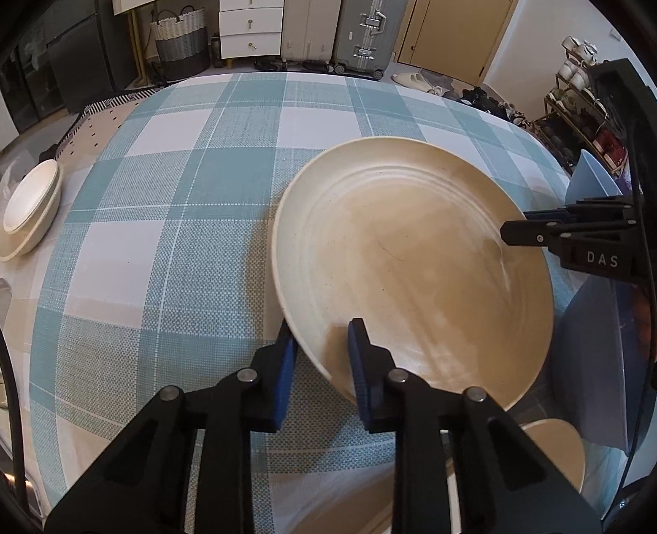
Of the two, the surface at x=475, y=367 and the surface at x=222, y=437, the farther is the surface at x=475, y=367.
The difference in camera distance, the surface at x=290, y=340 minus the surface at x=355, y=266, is -64 millimeters.
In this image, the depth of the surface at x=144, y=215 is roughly 164 millimeters.
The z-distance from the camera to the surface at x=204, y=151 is 202 millimeters.
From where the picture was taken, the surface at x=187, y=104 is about 238 millimeters away.
